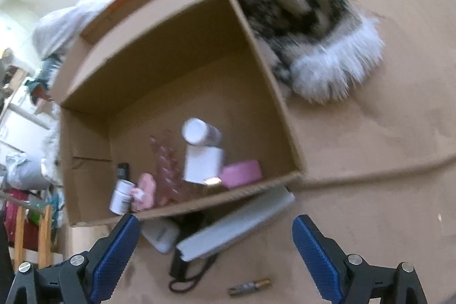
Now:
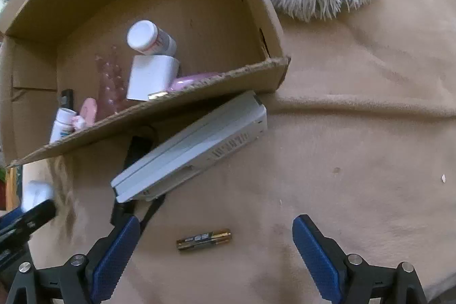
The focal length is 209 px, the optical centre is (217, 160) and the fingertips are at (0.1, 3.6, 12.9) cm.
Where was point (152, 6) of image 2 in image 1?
[196, 96]
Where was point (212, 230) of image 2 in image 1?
[256, 279]
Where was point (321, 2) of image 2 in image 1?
[332, 90]
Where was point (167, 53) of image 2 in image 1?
[215, 144]
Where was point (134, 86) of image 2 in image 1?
[190, 172]
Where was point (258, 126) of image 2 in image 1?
[288, 206]
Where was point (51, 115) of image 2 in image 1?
[109, 184]
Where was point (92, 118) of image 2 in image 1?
[151, 191]
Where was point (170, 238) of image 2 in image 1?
[223, 286]
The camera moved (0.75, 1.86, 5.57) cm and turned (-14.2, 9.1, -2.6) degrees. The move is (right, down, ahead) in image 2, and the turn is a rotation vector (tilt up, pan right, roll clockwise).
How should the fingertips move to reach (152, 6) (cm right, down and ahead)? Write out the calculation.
Same point in image 1: (196, 96)
Lens distortion: too large to triangulate
Estimated depth ≈ 17.3 cm
Right of the camera ≈ -7.1 cm
Down from the camera ≈ -16.7 cm
Offset = (right, down, depth) - fingertips = (-7.1, -16.7, 17.3) - (0.1, 3.6, 12.9) = (-7.2, -20.3, 4.4) cm
If I closed now, would that point be between the fingertips? no
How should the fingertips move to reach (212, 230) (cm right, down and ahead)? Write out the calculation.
Same point in image 1: (256, 279)
Lens distortion: too large to triangulate
Estimated depth ≈ 15.3 cm
Right of the camera ≈ -0.4 cm
Down from the camera ≈ 5.4 cm
Offset = (right, down, depth) - fingertips = (-0.4, 5.4, 15.3) - (0.1, 3.6, 12.9) = (-0.5, 1.8, 2.4) cm
If I closed now, would that point be between the fingertips? no
